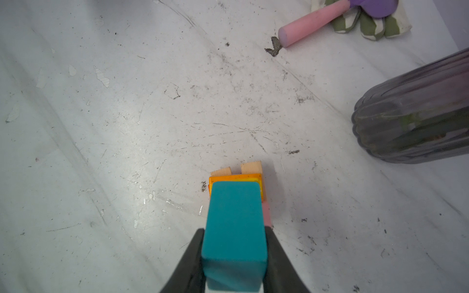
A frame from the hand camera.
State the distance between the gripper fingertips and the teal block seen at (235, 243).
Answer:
1.8 cm
